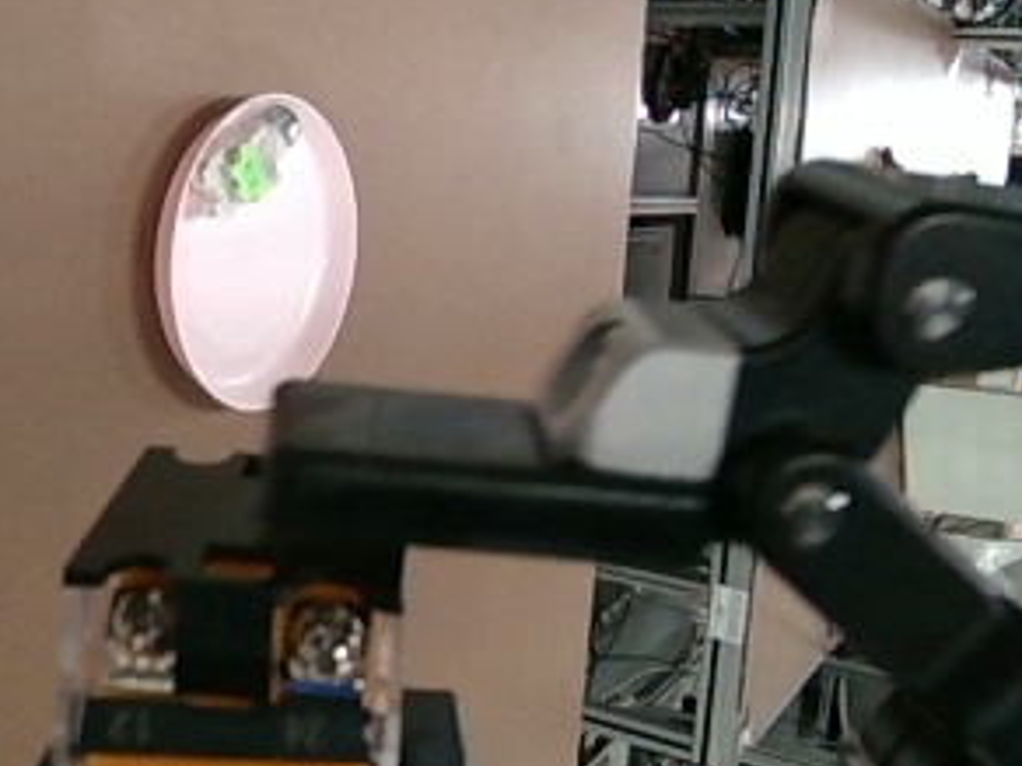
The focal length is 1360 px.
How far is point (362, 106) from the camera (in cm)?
88.8
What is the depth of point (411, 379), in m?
0.988
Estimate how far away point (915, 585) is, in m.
0.130
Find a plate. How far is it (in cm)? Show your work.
Position in the image: (257, 208)
Opposite edges: (255, 99), (255, 407)
Size in pixels = 407 - 99 = 308 px
True size ~ 18.1 cm
Depth = focal length * true size / size in pixels = 1360 * 18.1 / 308 = 79.9 cm
